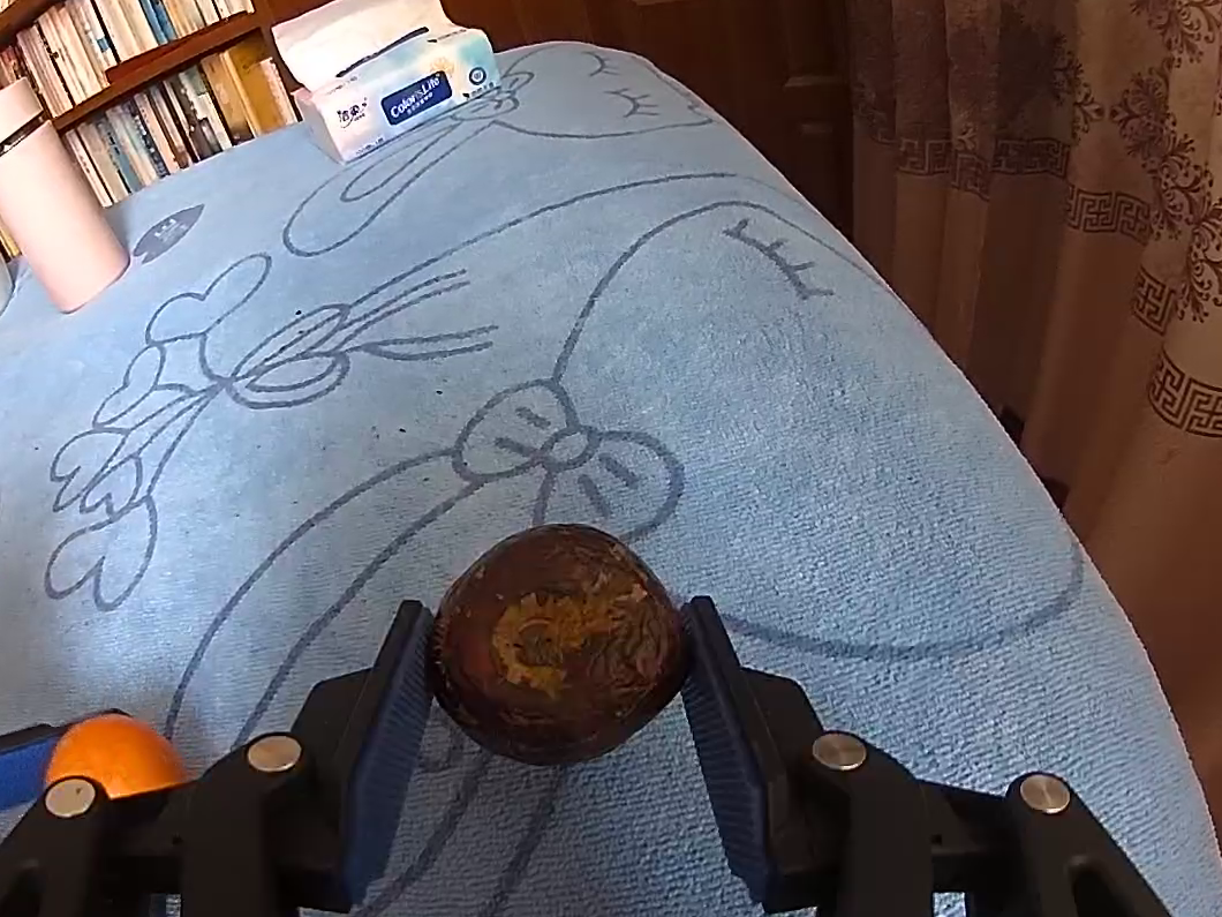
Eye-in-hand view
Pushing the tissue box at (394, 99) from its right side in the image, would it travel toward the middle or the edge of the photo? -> The edge
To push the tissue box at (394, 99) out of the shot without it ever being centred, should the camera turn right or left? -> Right
